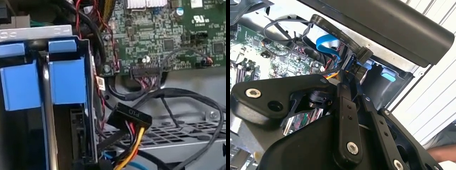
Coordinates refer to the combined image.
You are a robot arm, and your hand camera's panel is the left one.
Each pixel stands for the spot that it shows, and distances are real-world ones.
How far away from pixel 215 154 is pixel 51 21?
206 mm

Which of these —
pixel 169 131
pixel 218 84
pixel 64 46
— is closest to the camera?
pixel 64 46

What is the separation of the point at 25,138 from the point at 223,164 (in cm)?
19.9

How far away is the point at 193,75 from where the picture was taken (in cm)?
34.3

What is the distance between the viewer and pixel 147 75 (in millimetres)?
314

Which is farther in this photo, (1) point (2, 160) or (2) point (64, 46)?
(1) point (2, 160)

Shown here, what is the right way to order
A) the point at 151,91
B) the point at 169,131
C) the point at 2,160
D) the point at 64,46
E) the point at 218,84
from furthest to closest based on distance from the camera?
the point at 218,84
the point at 151,91
the point at 169,131
the point at 2,160
the point at 64,46

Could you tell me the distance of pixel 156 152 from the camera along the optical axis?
0.237 metres

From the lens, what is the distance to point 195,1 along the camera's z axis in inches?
12.94

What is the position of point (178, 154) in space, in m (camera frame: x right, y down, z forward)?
(0.055, 0.059, 0.242)

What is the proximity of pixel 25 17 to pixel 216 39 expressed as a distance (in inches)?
8.76

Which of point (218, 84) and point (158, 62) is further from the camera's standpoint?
point (218, 84)

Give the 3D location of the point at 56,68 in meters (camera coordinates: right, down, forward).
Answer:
(-0.034, -0.010, 0.163)

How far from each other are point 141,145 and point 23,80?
0.129m

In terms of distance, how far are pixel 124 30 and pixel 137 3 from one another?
0.032 m

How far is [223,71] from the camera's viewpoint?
351 millimetres

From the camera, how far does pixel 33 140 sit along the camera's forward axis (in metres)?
0.299

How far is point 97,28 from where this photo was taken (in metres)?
0.227

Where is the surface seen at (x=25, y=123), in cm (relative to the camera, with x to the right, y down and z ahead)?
(-9.9, 4.4, 30.3)

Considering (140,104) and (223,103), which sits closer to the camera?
(140,104)

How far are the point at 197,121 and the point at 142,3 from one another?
152mm

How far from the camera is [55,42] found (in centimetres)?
15.9

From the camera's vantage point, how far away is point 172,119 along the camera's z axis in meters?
0.334
